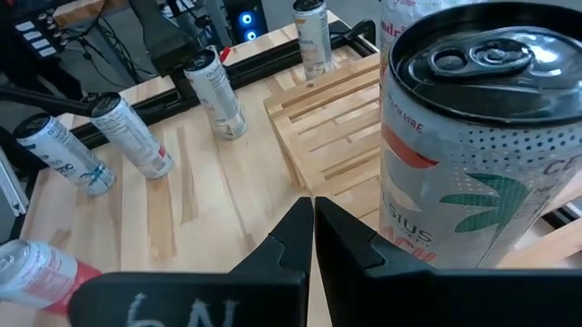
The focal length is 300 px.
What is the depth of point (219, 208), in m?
0.460
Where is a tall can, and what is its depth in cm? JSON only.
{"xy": [205, 72], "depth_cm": 43.9}
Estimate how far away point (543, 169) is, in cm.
6.9
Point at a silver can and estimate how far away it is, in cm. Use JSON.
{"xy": [310, 13], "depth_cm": 48.1}
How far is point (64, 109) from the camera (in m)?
0.552
